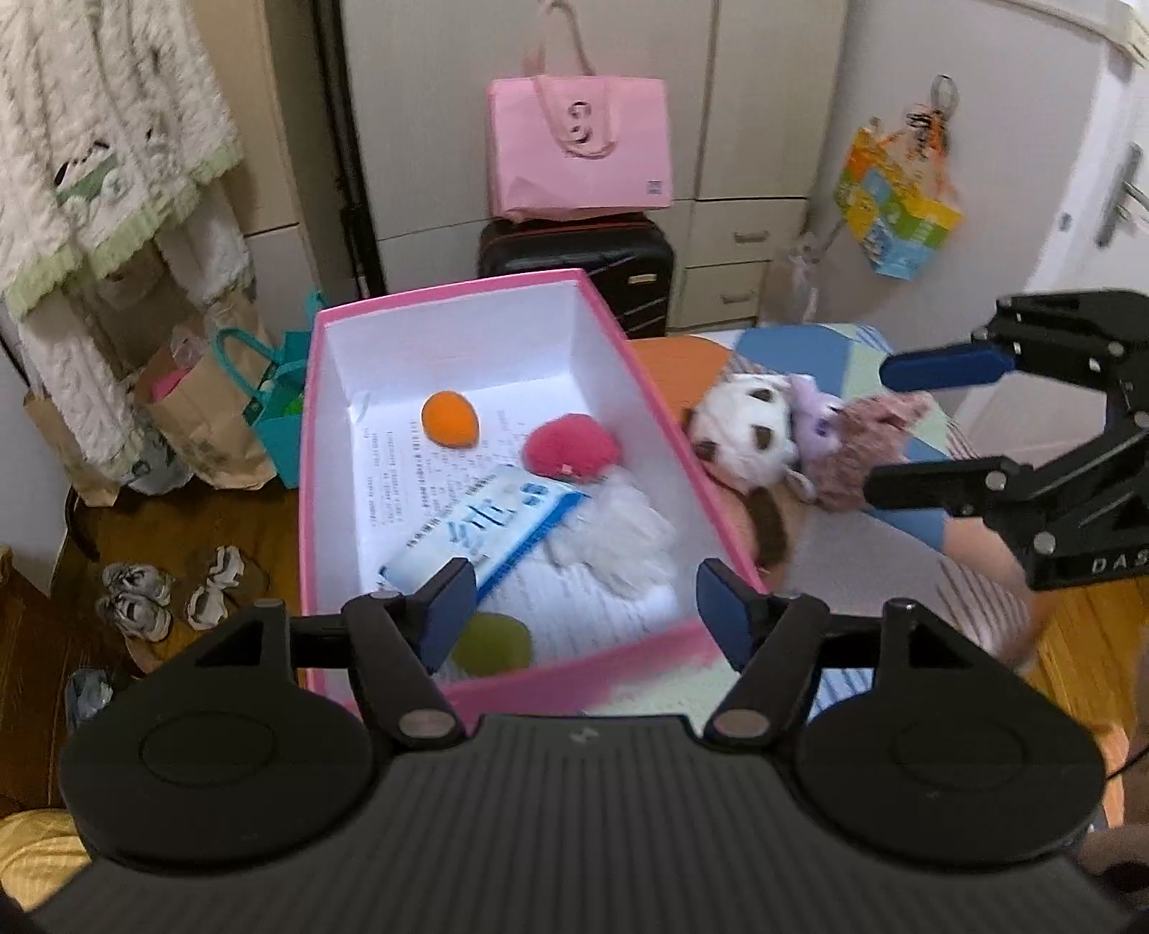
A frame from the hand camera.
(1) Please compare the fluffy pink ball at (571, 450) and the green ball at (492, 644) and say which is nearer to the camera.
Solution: green ball
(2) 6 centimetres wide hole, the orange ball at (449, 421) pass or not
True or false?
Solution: True
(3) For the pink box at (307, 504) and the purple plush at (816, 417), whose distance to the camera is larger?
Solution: purple plush
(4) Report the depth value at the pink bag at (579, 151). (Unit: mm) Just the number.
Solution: 832
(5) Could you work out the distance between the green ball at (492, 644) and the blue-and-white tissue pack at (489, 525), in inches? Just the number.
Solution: 3.0
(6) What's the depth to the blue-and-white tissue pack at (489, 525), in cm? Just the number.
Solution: 33.0
